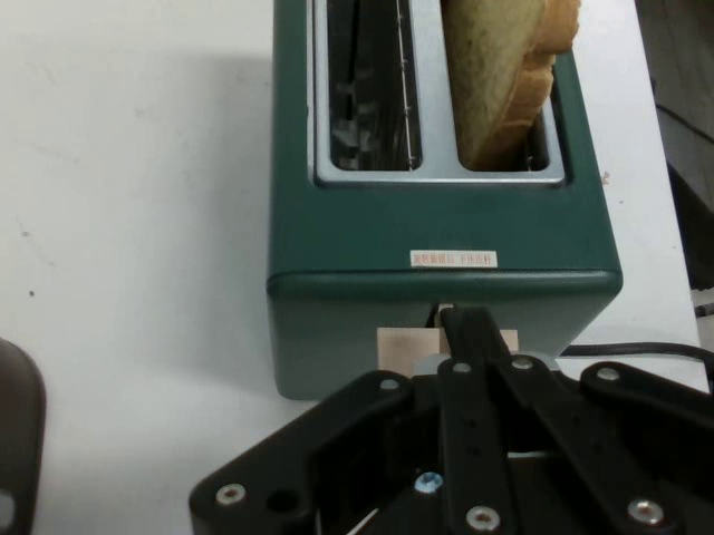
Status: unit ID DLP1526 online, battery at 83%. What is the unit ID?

The unit ID is DLP1526.

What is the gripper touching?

The gripper appears to be at the lever on the front of the green toaster.

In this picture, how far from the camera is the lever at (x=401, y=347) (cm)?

21.6

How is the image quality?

The photo is evenly lit but slightly soft and grainy.

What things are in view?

Green toaster, bread slice, black gripper, white table, black cable, dark object at left edge

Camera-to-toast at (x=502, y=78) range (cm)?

26.2

